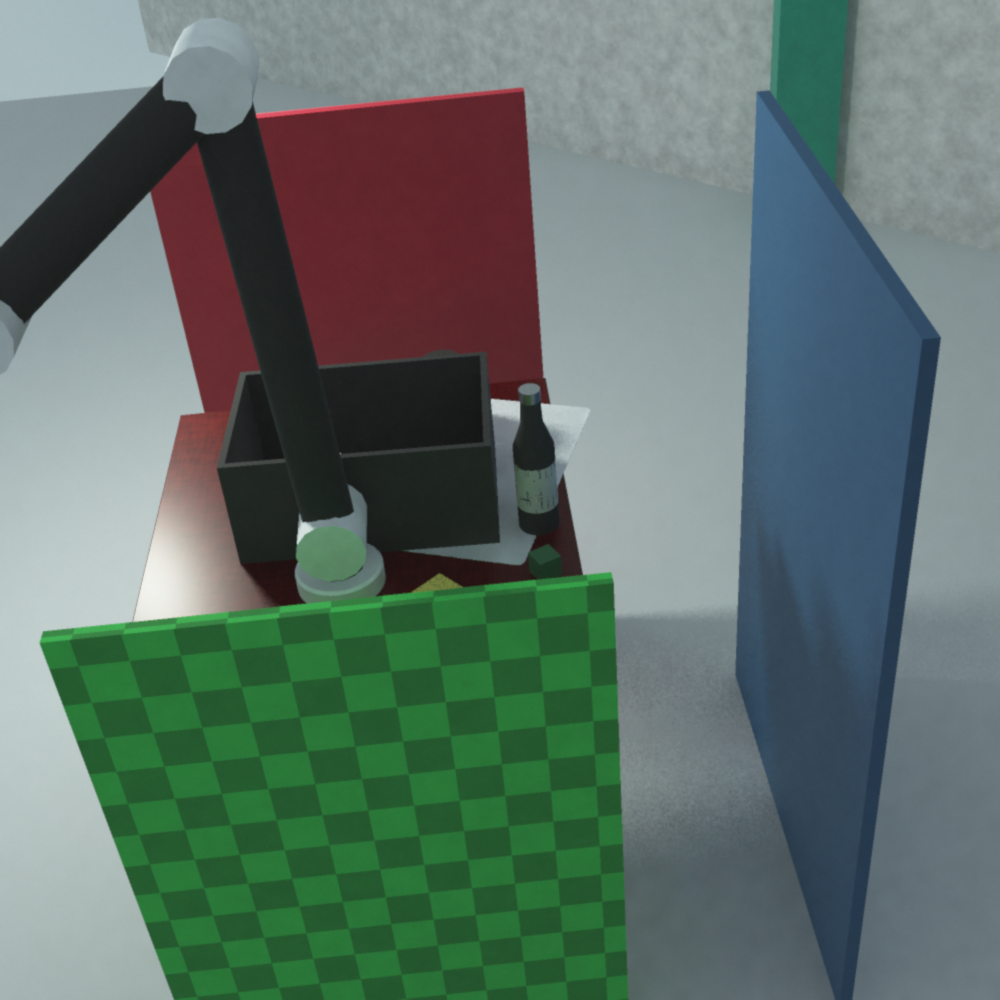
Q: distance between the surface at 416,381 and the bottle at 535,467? The direct distance between the surface at 416,381 and the bottle at 535,467 works out to 0.29m.
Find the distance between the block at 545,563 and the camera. The camera sees the block at 545,563 at a depth of 1.84m.
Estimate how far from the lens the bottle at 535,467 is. The z-distance from the camera to the bottle at 535,467 is 1.87m.
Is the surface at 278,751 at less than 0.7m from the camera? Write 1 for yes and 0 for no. 0
